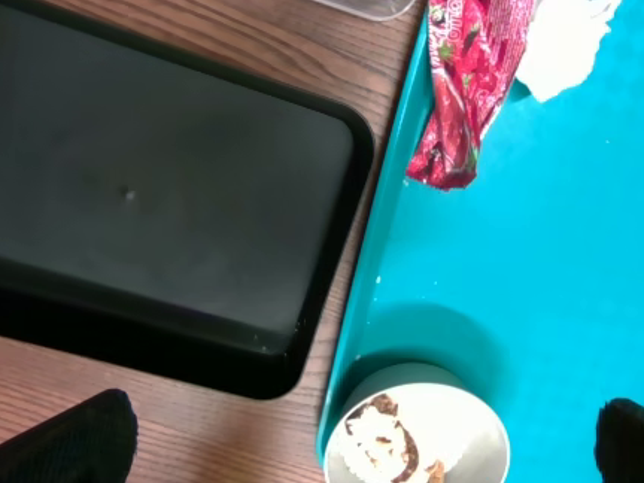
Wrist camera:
**Question:** How far away does the point at (x=233, y=261) sit from the point where this was shot? Use a full sentence.
**Answer:** The point at (x=233, y=261) is at a depth of 32.1 cm.

**Question:** How much further away from here is the point at (x=570, y=328) than the point at (x=400, y=97)? Use a full sentence.
**Answer:** Taking the point at (x=400, y=97) as the reference, the point at (x=570, y=328) is farther away by 4.8 cm.

**Question:** please estimate depth for the point at (x=404, y=456)
Use a full sentence.
**Answer:** From the lens, the point at (x=404, y=456) is about 32.8 cm away.

**Question:** Please report the distance between the lens and the point at (x=212, y=125). Use a full sentence.
**Answer:** The camera is separated from the point at (x=212, y=125) by 29.7 cm.

**Question:** Report the point-to-point distance between the point at (x=212, y=125) and the point at (x=267, y=467). Use a full sentence.
**Answer:** Taking depth into account, the point at (x=212, y=125) and the point at (x=267, y=467) are 25.3 cm apart.

**Question:** Calculate the distance from the point at (x=275, y=206) to the point at (x=404, y=456). Use a full sentence.
**Answer:** Measured in 3D, the distance from the point at (x=275, y=206) to the point at (x=404, y=456) is 19.2 cm.

**Question:** If I'm looking through this camera, how far away is the point at (x=267, y=467)? Use a full sentence.
**Answer:** Seen from the camera, the point at (x=267, y=467) lies at a depth of 37.1 cm.

